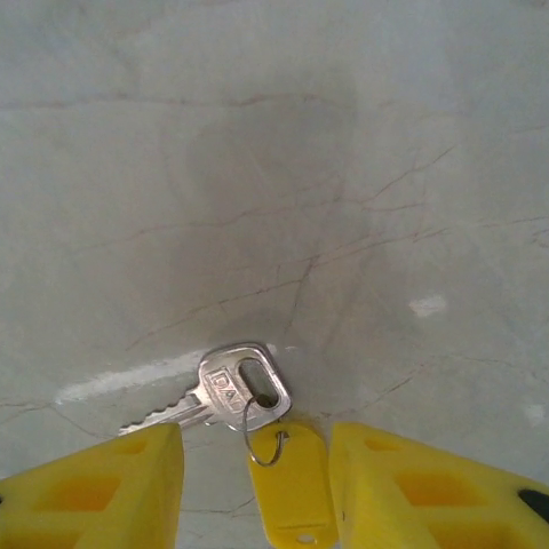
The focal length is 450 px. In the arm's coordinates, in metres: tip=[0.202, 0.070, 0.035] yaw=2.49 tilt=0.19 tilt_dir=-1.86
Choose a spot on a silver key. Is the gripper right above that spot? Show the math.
Silver key: at (219, 399)
Going straight down, the gripper lands at: (260, 381)
Gap right in the image ≈ -0.011 m
Gap up in the image ≈ -0.005 m
Image right, in the arm's axes = (cos(yaw), sin(yaw)) = (cos(2.49), sin(2.49)) = (-0.795, 0.606)
Image up, in the arm's axes = (-sin(yaw), cos(yaw)) = (-0.606, -0.795)
Move = gap right × image right + gap up × image up = -0.011 × (-0.795, 0.606) + (-0.005) × (-0.606, -0.795) = (0.012, -0.003) m
Goal = tip + move = (0.202, 0.070) + (0.012, -0.003) = (0.214, 0.067) m
Distance to move = √(0.012² + (-0.003)²) = 0.012 m
Lined up (within 0.02 m)? 0.012 < 0.02, so yes
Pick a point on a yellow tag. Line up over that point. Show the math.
Yellow tag: at (292, 488)
Going straight down, the gripper lands at: (260, 381)
Gap right in the image ≈ 0.008 m
Gap up in the image ≈ -0.033 m
Image right, in the arm's axes = (cos(yaw), sin(yaw)) = (cos(2.49), sin(2.49)) = (-0.795, 0.606)
Image up, in the arm's axes = (-sin(yaw), cos(yaw)) = (-0.606, -0.795)
Move = gap right × image right + gap up × image up = 0.008 × (-0.795, 0.606) + (-0.033) × (-0.606, -0.795) = (0.014, 0.031) m
Goal = tip + move = (0.202, 0.070) + (0.014, 0.031) = (0.216, 0.101) m
Distance to move = √(0.014² + 0.031²) = 0.034 m
Lined up before moving (within 0.02 m)? 0.034 ≥ 0.02, so no
